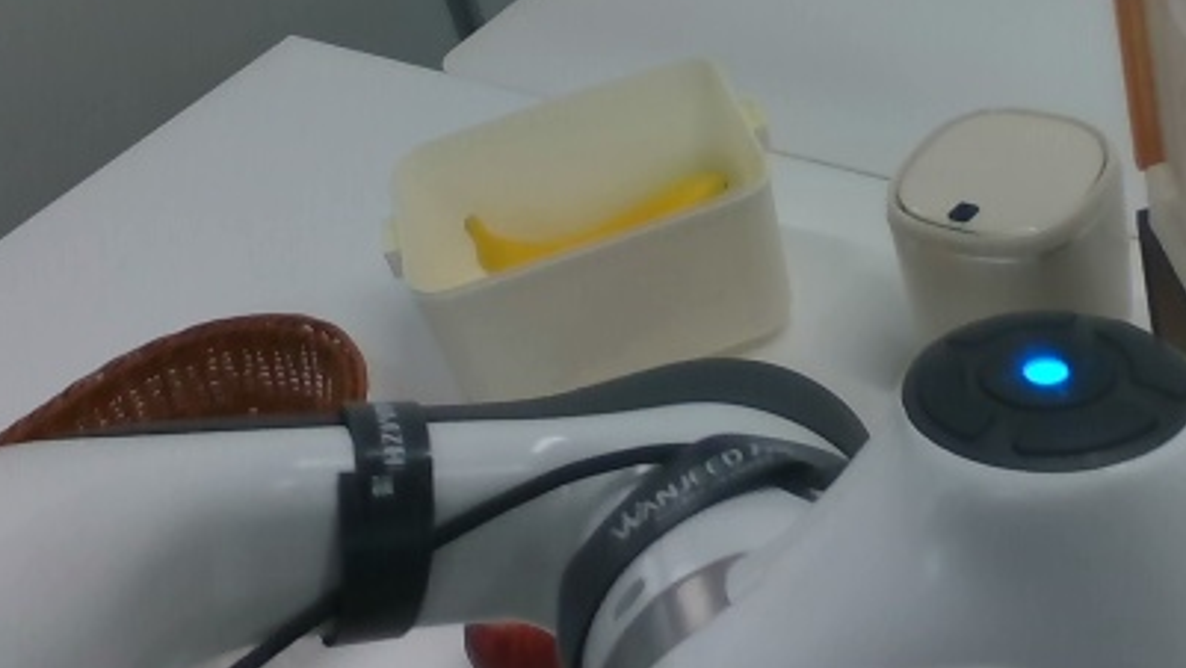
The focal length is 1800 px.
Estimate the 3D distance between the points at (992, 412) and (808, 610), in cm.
6.2
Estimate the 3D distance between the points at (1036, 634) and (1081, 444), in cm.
4.5
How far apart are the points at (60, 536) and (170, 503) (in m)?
0.038
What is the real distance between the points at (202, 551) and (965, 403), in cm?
19.6
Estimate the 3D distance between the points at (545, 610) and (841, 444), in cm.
9.7
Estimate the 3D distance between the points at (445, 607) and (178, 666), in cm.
7.3
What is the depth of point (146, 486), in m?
0.439
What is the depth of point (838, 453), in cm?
50.2
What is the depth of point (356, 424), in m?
0.491
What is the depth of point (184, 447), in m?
0.459
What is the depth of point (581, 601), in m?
0.478
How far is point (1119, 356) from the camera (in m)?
0.425
